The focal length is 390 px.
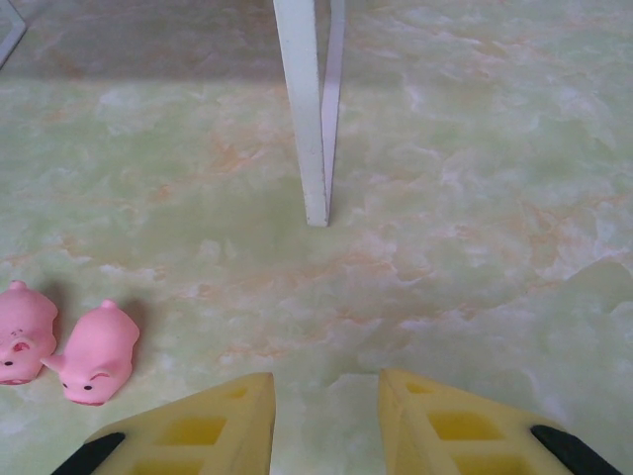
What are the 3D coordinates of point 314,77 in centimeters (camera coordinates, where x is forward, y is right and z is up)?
(13.5, -0.2, 5.6)

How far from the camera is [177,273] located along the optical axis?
0.225m

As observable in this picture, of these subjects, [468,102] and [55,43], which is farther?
[55,43]

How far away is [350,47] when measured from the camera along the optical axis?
313mm

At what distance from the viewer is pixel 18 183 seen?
0.261 meters

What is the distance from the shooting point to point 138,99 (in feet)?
0.967

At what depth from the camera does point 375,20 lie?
329 millimetres

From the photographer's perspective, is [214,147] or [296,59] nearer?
[296,59]

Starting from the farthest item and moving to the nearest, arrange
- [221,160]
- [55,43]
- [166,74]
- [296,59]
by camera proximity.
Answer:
1. [55,43]
2. [166,74]
3. [221,160]
4. [296,59]

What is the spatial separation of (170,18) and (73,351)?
0.979 feet

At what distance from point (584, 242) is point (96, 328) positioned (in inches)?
10.62

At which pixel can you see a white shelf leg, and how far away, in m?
[309, 119], 0.153 m

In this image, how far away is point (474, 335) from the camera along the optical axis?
0.202m

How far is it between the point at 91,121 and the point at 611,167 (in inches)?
14.40

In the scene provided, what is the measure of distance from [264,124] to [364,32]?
127 mm

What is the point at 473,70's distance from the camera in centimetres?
29.5

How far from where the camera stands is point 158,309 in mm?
216

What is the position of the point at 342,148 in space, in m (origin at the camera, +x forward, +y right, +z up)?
(0.264, 0.016, 0.061)
